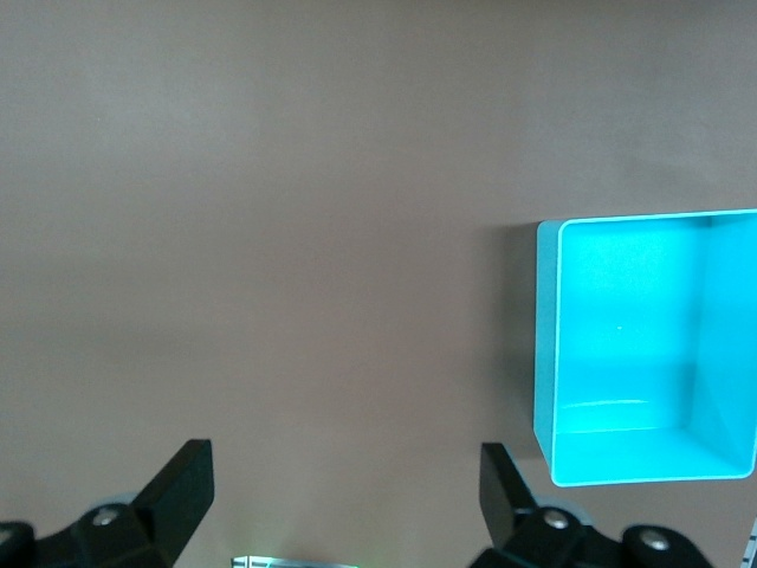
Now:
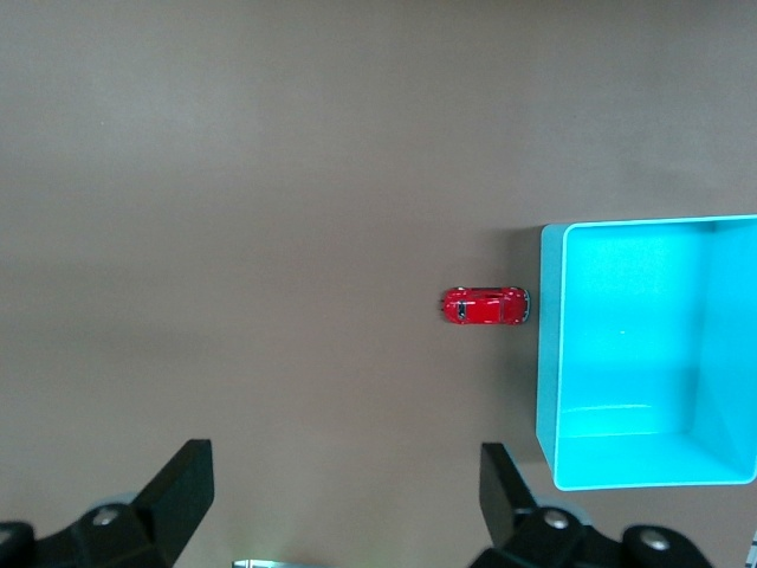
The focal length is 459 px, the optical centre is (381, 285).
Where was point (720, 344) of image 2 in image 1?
[718, 340]
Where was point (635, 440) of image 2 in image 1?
[633, 436]
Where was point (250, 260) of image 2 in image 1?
[246, 258]
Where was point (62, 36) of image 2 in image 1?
[55, 33]
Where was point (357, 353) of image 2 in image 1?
[355, 350]
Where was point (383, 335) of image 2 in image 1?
[381, 332]
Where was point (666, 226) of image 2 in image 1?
[663, 222]
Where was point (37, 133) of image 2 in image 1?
[32, 131]
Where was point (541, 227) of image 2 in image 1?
[537, 224]
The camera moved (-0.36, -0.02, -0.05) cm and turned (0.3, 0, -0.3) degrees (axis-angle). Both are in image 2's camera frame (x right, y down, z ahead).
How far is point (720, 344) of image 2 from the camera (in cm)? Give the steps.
In image 1: (718, 340)
Lens distortion: small
Without the rotation = (718, 340) rotated by (-0.3, 0, 0.3) degrees = (718, 344)
Disparity in x = 718 − 720 = -2 px, too small to triangulate
Depth by eye ≈ 58.1 cm
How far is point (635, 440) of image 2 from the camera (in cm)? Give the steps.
In image 1: (633, 436)
Lens distortion: small
Without the rotation = (633, 436) rotated by (-0.3, 0, 0.3) degrees = (633, 440)
Disparity in x = 633 − 635 = -2 px, too small to triangulate
Depth by eye ≈ 62.7 cm
